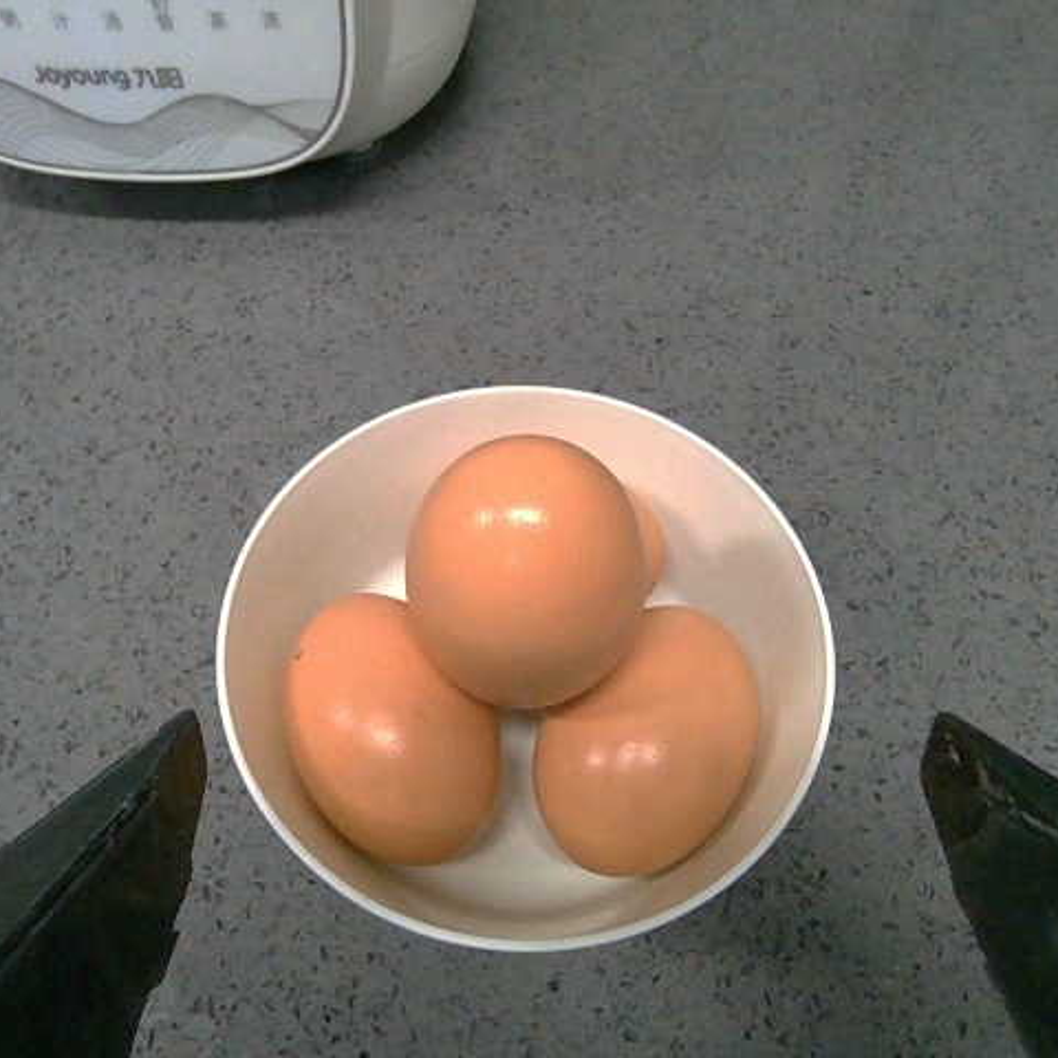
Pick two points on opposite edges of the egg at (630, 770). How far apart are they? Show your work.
True size: about 5.1 cm
Edges: (557, 844), (746, 655)
Size in the image = sqrt((746 - 557)^2 + (844 - 655)^2) = 267 px
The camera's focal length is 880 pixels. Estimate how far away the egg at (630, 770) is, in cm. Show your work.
Distance = focal length * true size / size in the image = 880 * 5.1 / 267 = 16.8 cm
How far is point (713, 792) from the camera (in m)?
0.157
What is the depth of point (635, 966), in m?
0.177
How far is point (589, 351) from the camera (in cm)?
26.6
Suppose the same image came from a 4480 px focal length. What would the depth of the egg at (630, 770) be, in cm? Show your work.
Distance = focal length * true size / size in the image = 4480 * 5.1 / 267 = 85.6 cm
